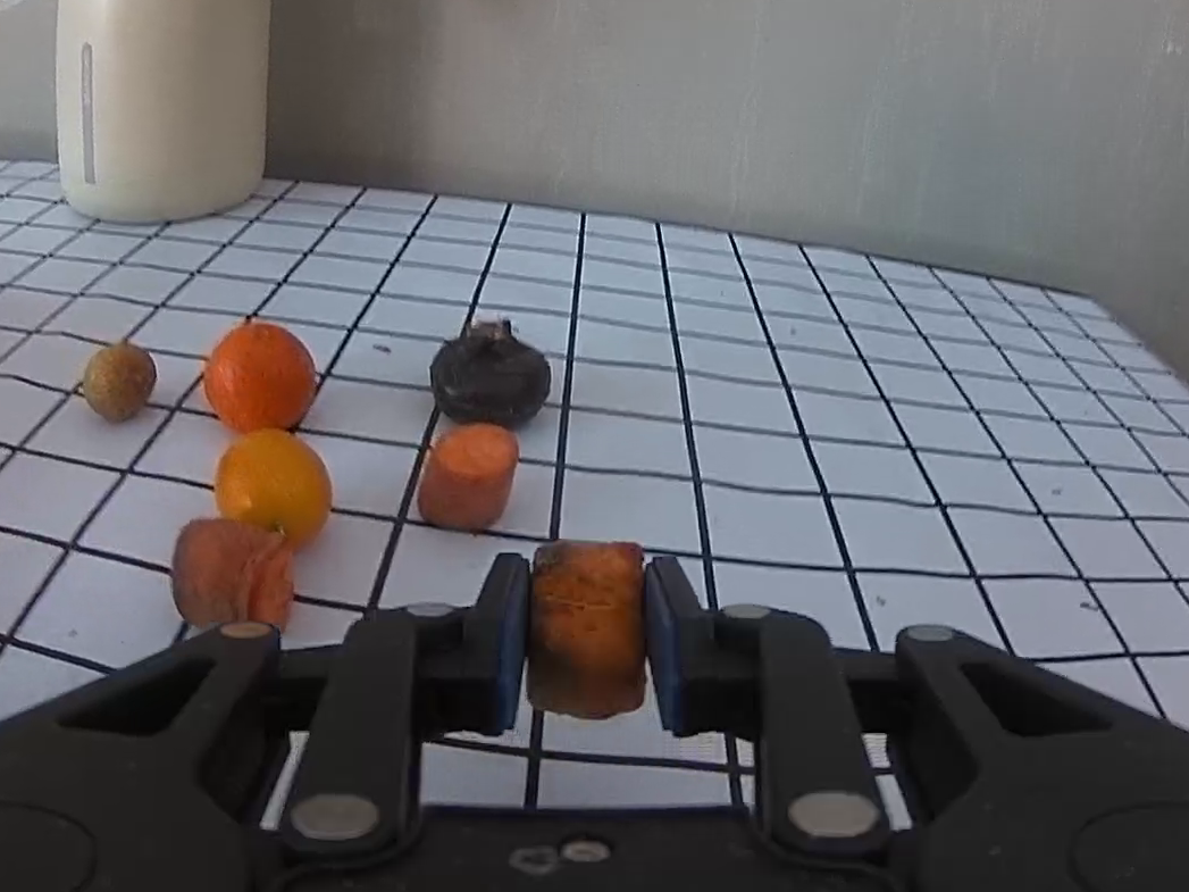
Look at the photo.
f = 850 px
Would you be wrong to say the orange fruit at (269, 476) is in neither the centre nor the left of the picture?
yes

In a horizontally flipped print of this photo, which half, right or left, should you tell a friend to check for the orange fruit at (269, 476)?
right

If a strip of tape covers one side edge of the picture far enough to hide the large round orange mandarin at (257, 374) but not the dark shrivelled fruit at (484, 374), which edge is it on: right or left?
left

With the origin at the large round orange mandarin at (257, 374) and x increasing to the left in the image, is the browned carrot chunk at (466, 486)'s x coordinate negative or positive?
negative

